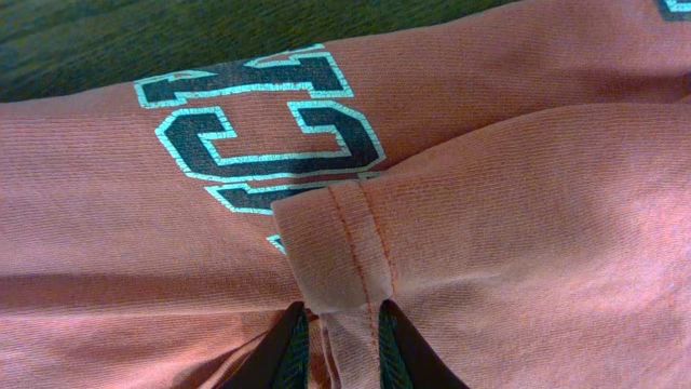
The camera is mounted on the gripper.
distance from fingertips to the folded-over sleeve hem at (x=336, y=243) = 2.6 cm
